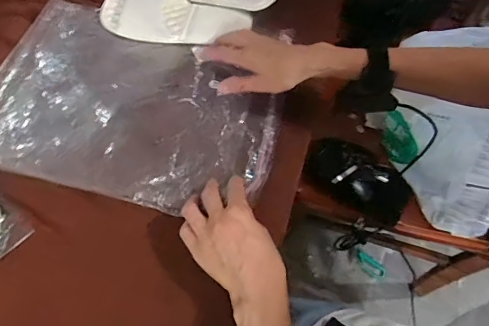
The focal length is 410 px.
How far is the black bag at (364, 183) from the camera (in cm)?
81.8
